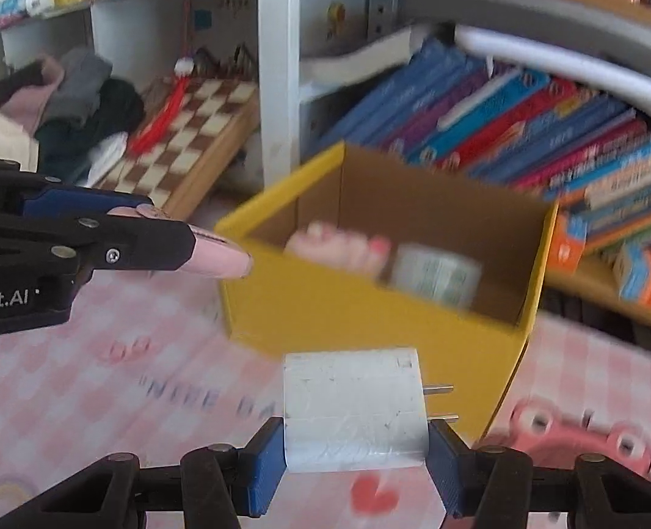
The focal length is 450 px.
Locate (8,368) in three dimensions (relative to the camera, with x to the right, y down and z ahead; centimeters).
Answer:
(-32.3, 9.2, 37.1)

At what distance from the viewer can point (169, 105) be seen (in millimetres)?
547

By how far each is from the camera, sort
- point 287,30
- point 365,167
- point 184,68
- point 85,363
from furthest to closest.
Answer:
point 184,68 → point 365,167 → point 287,30 → point 85,363

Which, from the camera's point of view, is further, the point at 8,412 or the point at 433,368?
the point at 8,412

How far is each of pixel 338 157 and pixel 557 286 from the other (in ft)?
0.90

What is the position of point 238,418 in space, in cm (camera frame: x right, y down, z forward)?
(-7.0, 11.9, 34.1)

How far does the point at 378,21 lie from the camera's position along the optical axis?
636mm

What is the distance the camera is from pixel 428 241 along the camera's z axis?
49.7cm

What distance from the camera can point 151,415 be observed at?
33.8cm

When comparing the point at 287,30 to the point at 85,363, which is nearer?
the point at 85,363

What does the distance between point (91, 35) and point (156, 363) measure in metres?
0.61

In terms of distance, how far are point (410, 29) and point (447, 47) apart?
7.3 centimetres

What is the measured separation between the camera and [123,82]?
0.64 metres

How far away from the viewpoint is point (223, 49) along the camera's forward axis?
80.9cm

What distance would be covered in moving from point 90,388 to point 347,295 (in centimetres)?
24.7

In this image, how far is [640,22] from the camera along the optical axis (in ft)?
0.92

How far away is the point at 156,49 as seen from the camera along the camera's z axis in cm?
76.6

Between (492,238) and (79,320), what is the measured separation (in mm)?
439

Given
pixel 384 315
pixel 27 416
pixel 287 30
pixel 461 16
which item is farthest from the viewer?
pixel 461 16

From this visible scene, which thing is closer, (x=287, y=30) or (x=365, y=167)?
(x=287, y=30)

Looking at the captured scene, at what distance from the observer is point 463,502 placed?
89mm

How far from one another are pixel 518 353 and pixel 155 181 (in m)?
0.42

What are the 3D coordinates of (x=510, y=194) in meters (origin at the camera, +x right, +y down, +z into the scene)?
(0.180, -0.072, 0.419)
